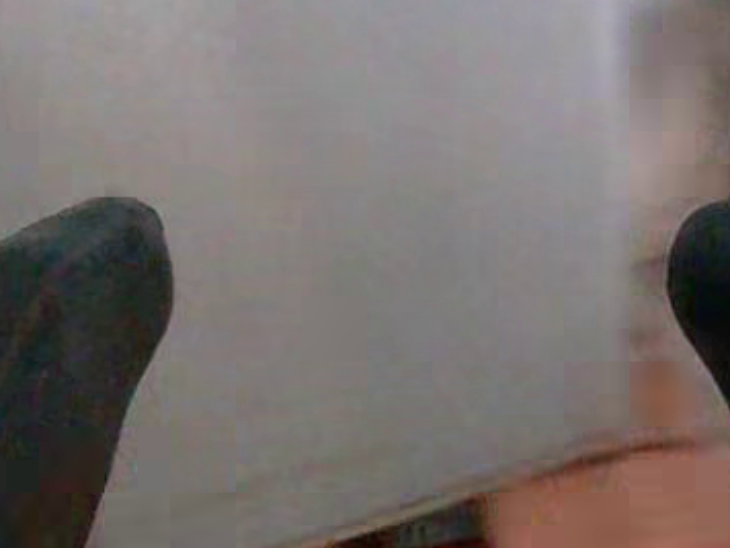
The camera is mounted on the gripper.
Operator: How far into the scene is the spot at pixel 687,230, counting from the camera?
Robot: I'd estimate 106 millimeters.
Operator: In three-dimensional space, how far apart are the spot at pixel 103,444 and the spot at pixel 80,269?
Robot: Roughly 19 millimeters in a straight line.
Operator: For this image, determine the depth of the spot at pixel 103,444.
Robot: About 86 millimeters from the camera.
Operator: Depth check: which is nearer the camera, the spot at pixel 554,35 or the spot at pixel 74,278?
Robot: The spot at pixel 74,278 is in front.
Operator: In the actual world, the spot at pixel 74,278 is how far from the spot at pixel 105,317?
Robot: roughly 8 millimeters
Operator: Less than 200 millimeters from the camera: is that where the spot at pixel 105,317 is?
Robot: yes
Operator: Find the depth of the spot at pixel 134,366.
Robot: Its depth is about 96 millimeters.
